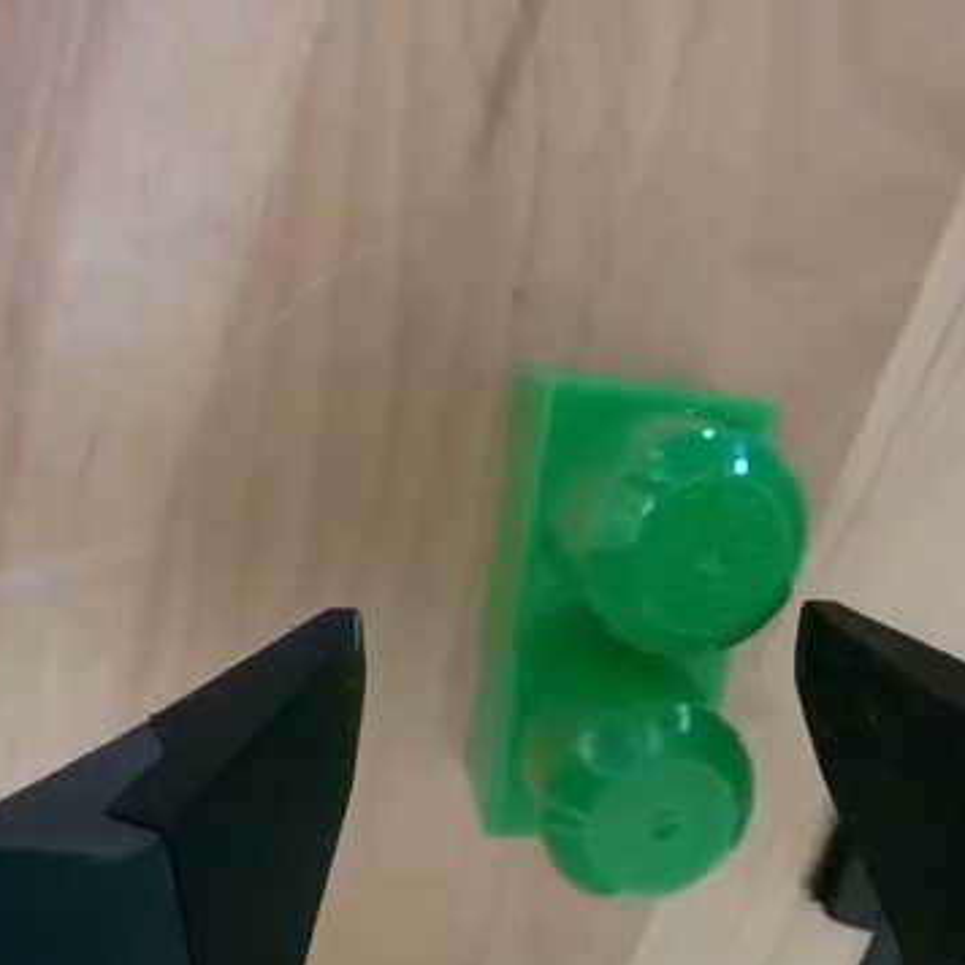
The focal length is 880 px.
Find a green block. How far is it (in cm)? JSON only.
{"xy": [649, 538], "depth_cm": 9.4}
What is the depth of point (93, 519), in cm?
12.1
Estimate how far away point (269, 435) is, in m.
0.123
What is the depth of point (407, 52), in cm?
11.5
